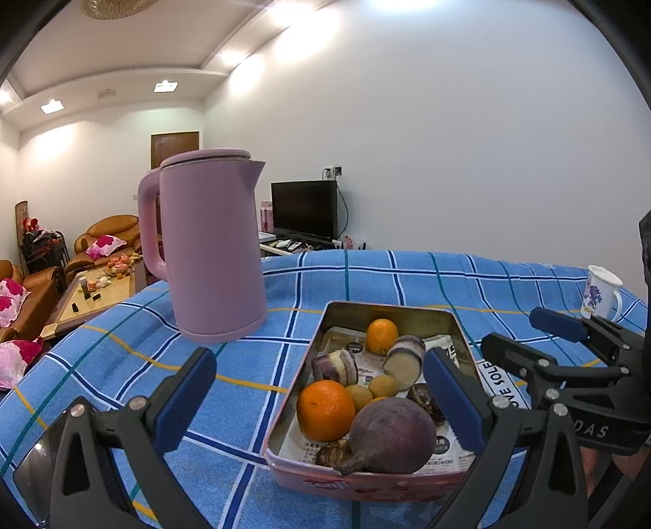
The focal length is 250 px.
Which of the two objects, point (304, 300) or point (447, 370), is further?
point (304, 300)

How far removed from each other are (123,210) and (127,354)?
4084 millimetres

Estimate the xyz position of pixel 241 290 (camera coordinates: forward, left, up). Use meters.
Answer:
(0.288, 0.093, -0.015)

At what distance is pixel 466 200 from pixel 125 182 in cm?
433.7

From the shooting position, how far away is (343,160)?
5.595ft

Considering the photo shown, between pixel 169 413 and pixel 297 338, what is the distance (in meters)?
0.236

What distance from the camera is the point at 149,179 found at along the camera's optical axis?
0.256 metres

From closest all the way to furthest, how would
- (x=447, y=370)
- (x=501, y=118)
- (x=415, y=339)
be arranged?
(x=447, y=370), (x=415, y=339), (x=501, y=118)

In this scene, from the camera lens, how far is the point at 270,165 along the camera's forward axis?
2.330m

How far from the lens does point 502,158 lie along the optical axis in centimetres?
94.1

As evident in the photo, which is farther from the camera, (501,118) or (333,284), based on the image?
(501,118)

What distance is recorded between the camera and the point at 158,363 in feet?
0.755

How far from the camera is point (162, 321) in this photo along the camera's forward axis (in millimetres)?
300

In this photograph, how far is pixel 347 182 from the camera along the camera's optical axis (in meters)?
1.740

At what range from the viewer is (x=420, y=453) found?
3.82 inches

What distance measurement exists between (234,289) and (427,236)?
55.05 inches

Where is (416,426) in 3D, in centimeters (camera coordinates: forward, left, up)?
(10.6, -5.1, -7.7)

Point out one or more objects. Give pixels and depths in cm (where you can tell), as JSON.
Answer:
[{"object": "pink rectangular metal tin", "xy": [362, 484], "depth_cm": 10.1}, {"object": "large orange", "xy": [326, 411], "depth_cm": 14.3}, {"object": "small orange", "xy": [381, 336], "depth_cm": 24.9}, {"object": "big purple bulb-shaped root", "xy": [391, 436], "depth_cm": 10.3}, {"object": "white floral mug", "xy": [602, 293]}, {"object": "tall pink electric kettle", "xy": [212, 244], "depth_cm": 25.2}]
